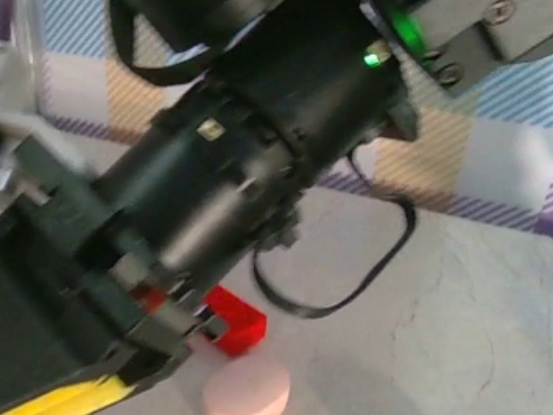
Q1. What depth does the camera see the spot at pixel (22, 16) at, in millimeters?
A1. 754 millimeters

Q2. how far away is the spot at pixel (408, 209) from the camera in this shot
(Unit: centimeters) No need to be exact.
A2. 63 centimeters

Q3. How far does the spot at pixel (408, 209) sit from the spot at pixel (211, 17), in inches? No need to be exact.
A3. 18 inches

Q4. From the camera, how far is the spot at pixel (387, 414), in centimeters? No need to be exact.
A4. 39 centimeters

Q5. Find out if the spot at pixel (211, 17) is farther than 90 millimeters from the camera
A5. yes

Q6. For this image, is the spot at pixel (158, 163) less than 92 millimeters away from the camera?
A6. no

